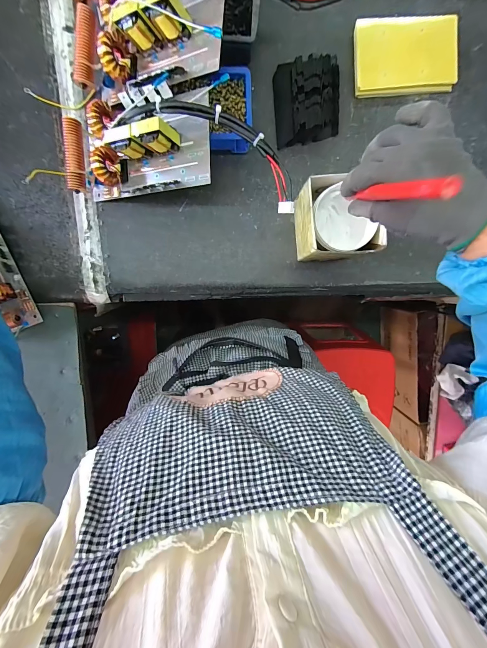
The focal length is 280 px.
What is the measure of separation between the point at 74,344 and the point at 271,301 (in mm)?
793

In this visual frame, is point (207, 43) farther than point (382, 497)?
Yes

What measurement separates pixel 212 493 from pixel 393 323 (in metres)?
1.18

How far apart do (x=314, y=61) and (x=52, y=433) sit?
2.510ft

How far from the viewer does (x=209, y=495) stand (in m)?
0.18

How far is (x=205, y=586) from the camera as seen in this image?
0.487 ft

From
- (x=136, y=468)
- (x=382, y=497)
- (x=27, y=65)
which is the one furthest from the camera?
(x=27, y=65)

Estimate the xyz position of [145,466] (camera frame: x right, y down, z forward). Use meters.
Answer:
(-0.069, 0.101, 0.199)

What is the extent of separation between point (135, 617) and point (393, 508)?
15.6 cm

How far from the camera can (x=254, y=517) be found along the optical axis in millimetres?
175

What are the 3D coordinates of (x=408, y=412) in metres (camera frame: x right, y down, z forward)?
(0.666, 0.355, 1.111)

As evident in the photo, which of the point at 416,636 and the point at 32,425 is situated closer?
the point at 416,636

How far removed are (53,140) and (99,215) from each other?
0.14m

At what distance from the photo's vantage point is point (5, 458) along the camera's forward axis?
25.0cm

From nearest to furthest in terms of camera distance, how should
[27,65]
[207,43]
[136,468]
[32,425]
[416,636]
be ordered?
[416,636], [136,468], [32,425], [207,43], [27,65]

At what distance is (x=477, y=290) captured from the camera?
244 mm

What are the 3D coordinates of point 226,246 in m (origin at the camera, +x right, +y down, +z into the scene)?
(-0.029, -0.137, 0.488)

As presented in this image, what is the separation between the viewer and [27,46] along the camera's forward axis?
447 mm

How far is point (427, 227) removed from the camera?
0.26m

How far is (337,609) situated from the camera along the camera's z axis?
0.14 m

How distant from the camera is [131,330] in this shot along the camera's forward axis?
36.75 inches

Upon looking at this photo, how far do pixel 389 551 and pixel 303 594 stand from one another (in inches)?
2.20
